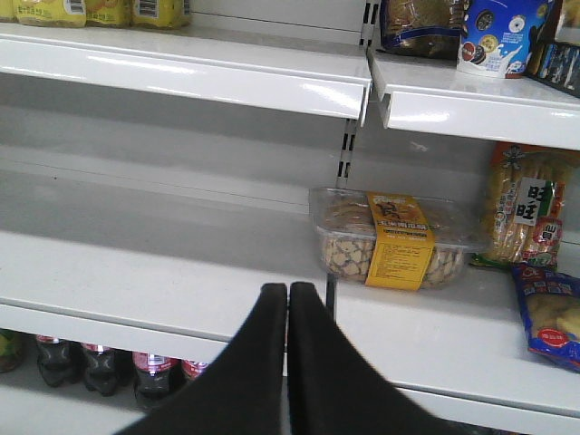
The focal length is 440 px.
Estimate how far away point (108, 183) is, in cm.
84.5
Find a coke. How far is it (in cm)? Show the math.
Pixel: (59, 362)
Edges: (37, 361), (81, 358)
Apparent size = sqrt((81 - 37)^2 + (361 - 358)^2) = 44 px
Actual size ≈ 7.3 cm
Distance = focal length * actual size / apparent size = 440 * 7.3 / 44 = 73.0 cm
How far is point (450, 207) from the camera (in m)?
0.669
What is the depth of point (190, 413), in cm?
6.1
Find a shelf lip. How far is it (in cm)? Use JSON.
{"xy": [323, 83], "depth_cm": 36.6}
